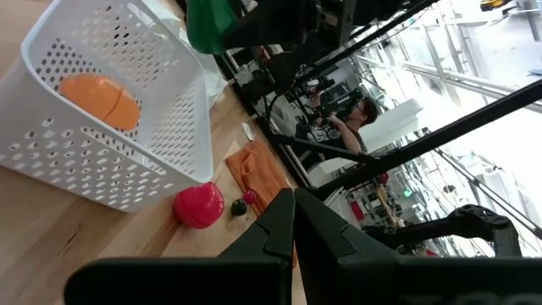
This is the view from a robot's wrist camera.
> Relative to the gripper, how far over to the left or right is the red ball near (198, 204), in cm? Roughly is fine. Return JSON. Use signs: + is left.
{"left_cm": 9}
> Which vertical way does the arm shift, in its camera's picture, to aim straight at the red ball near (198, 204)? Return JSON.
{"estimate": "down"}
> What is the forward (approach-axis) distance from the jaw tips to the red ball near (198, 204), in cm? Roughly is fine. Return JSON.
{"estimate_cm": 16}
